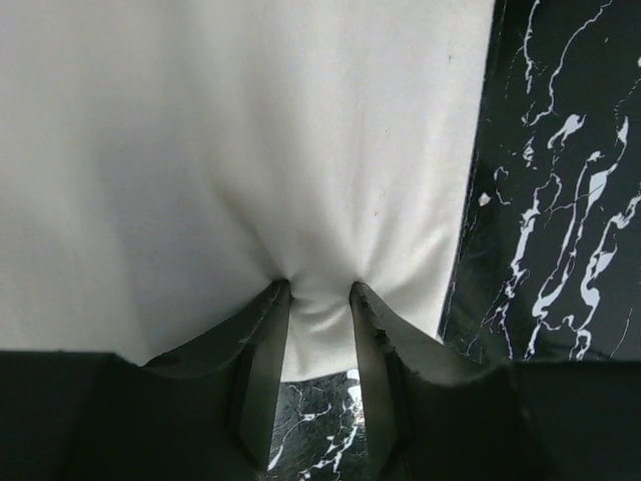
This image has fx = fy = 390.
How far back from the lens is point (430, 289) (cm)? Number only.
18.1
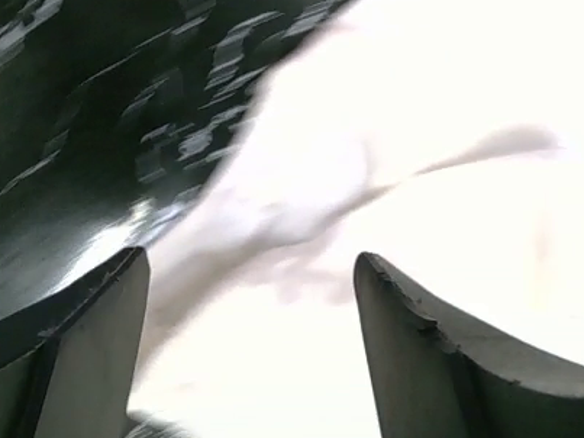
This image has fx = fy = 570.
How far back from the lens is point (344, 192) (cm)? Number only.
29.2
